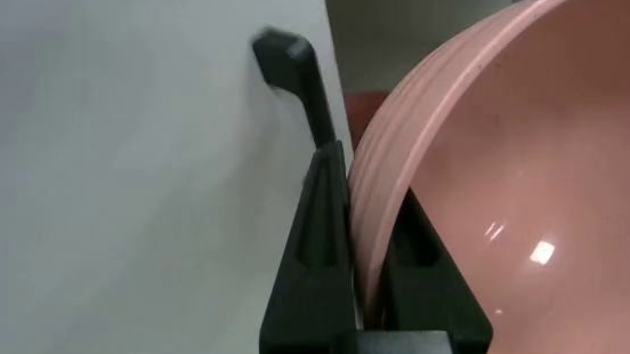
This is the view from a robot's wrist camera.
Taking depth into account, the point at [137, 135] and the black handle @ [293, 77] are 0.058m apart.
The depth of the black handle @ [293, 77] is 0.141m.
The point at [303, 292] sits 0.071m from the camera.
Between the point at [578, 77] and the point at [312, 39], the lens is nearest to the point at [578, 77].
The front-to-back separation from the point at [86, 19] back to the point at [182, 66] is 0.026m.
The z-distance from the camera to the point at [224, 204] is 0.169m.
From the viewpoint of this photo, the point at [137, 135] is 0.126m away.
